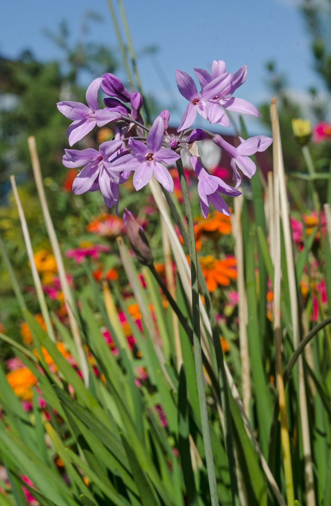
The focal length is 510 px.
Could you tell me the width of the flower bud at column 138, row 239? Answer in a sentence. Answer: The real-world width of the flower bud at column 138, row 239 is close to 0.009m.
How distant is the tulbaghia violacea plant at column 158, row 137 from the purple flower at column 149, row 158? Answer in a sentence. Answer: The actual distance between the purple flower at column 149, row 158 and the tulbaghia violacea plant at column 158, row 137 is close to 0.011m.
how long the purple flower at column 149, row 158 is? Answer in a sentence. Answer: The object referred to as the purple flower at column 149, row 158 is roughly 0.031m long.
What's the biggest dimension of the flower bud at column 138, row 239? Answer in a sentence. Answer: From one end to the other, the flower bud at column 138, row 239 is roughly 0.032m.
distance from camera to the purple flower at column 149, row 158? Answer in a sentence. Answer: The estimated depth of the purple flower at column 149, row 158 from the camera is 0.217m.
